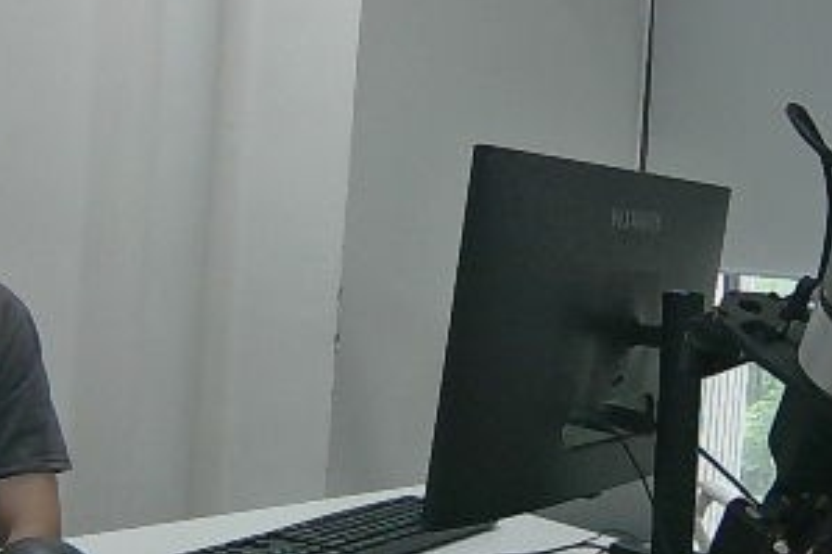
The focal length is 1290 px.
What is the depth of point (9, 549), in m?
1.268
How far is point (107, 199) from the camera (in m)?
2.588
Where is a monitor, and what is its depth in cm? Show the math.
Location: (591, 260)
Opposite edges: (560, 502), (607, 168)
Size in the image = sqrt((607 - 560)^2 + (502 - 168)^2) = 337 px
Physical size ≈ 31.4 cm
Distance = focal length * physical size / size in the image = 1290 * 31.4 / 337 = 120.2 cm
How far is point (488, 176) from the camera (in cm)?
103.7
